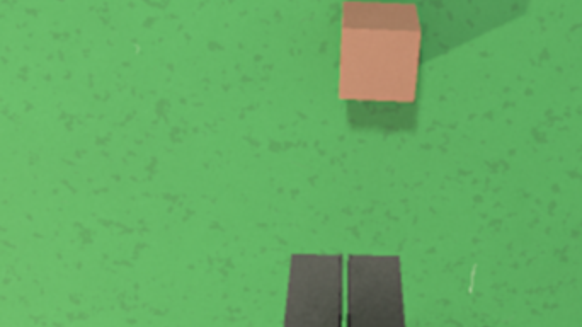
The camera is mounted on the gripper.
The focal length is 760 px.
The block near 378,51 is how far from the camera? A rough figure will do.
0.24 meters
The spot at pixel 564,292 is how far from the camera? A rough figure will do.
0.32 meters
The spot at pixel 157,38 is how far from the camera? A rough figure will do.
0.27 meters
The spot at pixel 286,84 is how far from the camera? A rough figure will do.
0.28 meters
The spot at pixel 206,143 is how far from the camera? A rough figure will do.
0.29 meters
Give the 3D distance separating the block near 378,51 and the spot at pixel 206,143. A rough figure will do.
0.08 meters
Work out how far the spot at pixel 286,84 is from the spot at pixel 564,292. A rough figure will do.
0.15 meters
